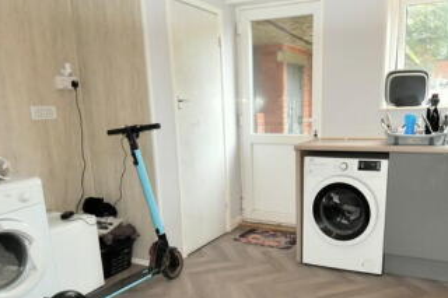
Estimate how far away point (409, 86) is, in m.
3.039
